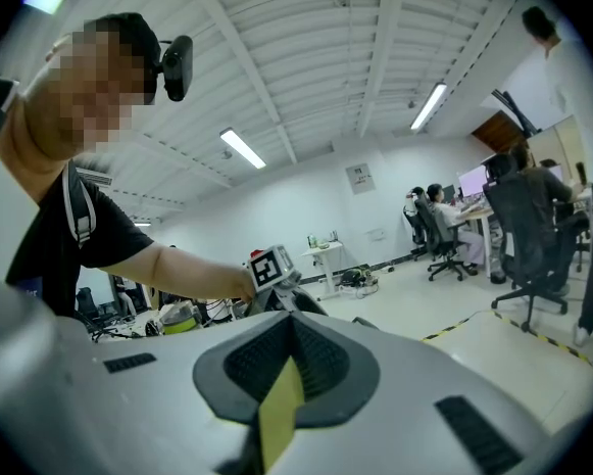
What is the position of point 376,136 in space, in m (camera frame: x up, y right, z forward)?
(2.267, 1.801, 2.904)

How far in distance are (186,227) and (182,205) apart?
0.70m

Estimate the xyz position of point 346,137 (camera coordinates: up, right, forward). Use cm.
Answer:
(221.6, 112.2, 300.3)

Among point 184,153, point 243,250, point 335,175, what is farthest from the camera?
point 243,250

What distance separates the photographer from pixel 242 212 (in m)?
3.60

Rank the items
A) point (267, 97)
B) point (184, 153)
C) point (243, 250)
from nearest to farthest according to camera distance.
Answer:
point (267, 97)
point (184, 153)
point (243, 250)

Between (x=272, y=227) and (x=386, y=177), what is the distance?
2699 millimetres

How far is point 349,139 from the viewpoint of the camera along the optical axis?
299.5cm

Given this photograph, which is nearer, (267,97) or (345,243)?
(267,97)

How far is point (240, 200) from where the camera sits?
361.4 centimetres

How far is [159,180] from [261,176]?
232.6cm

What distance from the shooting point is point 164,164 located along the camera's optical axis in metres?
2.17

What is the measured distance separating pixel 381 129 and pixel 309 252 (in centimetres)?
323.4

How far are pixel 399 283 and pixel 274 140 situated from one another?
10.689 feet

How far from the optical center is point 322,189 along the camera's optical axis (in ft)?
10.50

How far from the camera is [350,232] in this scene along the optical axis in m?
3.07

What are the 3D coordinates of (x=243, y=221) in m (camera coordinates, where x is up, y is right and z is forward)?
(0.400, -1.283, 3.586)

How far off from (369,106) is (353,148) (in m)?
1.07

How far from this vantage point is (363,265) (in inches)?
118.69

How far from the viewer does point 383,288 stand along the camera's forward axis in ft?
6.63

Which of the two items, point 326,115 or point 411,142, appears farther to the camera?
point 411,142

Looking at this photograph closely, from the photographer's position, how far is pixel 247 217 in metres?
3.57

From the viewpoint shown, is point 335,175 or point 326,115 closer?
point 326,115
